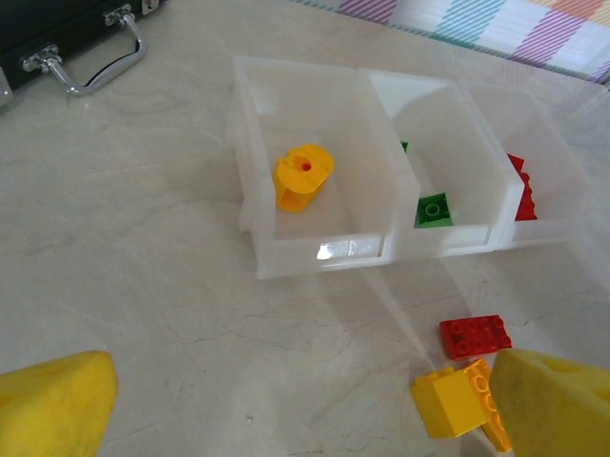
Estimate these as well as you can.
Q1. Is the yellow lego @ (445, 399) higher or lower than the gripper's aim point in the wrist camera, and by what distance?
A1. 0.156 meters down

Q2. I need to line up with the green lego @ (433, 208). How far sideways?
A2. 0.135 meters to the right

Q3. In gripper-forward terms, how far away is the green lego @ (433, 208) from the tips?
A3. Around 0.281 meters

Q4. to reach the yellow lego @ (445, 399) do the jaws go right? Yes or no?
A4. Yes

